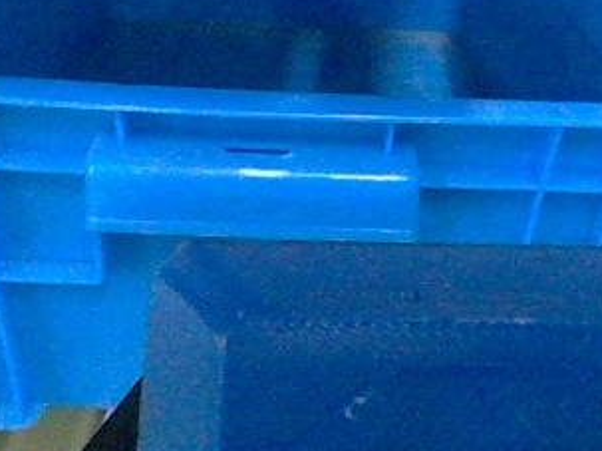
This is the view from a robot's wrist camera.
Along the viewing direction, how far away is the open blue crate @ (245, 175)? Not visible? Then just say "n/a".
24.2 cm

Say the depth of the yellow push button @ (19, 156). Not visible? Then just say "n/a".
n/a

